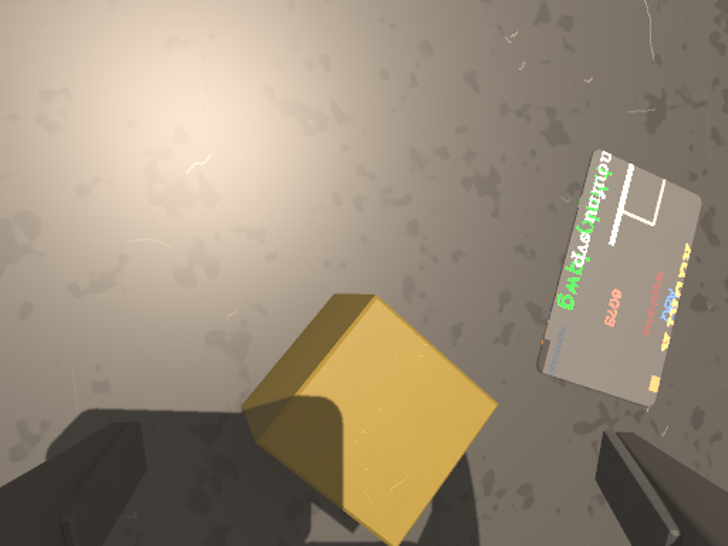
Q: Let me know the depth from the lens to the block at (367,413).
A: 13.2 cm.
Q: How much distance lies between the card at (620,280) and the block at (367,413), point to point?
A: 12.5 cm.
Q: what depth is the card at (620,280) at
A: 20.7 cm.
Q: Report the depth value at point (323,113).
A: 17.7 cm.
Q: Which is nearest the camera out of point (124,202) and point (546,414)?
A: Point (124,202).
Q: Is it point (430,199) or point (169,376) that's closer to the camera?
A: Point (169,376).
